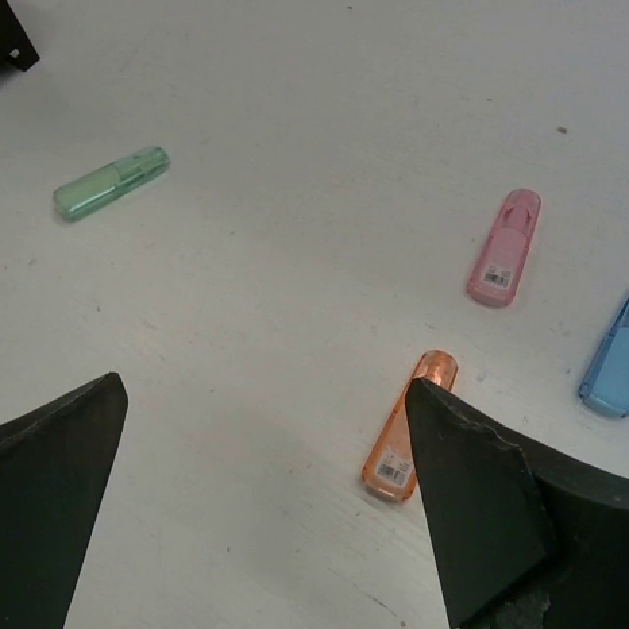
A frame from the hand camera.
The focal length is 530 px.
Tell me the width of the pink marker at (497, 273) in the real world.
~2.4 centimeters
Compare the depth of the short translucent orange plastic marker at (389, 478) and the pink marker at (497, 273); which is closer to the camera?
The short translucent orange plastic marker
